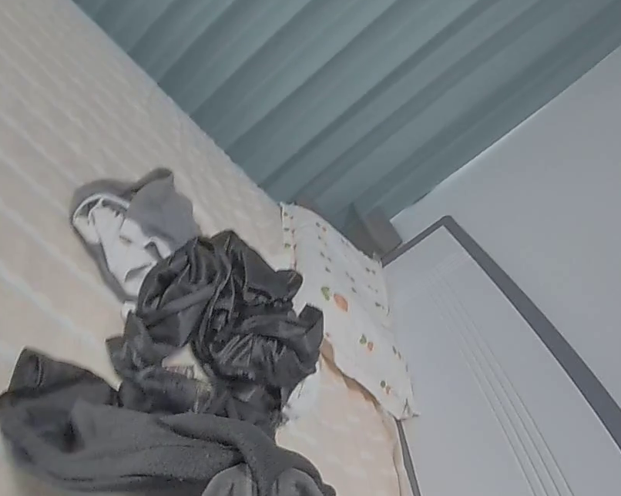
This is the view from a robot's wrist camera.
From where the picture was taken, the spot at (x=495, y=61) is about 5.1 feet away.
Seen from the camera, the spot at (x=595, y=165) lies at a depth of 3.8 feet.
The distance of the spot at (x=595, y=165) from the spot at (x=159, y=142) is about 4.2 feet.
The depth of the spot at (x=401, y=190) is 5.8 feet.
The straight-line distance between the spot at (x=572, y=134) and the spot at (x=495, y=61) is 1.5 feet.
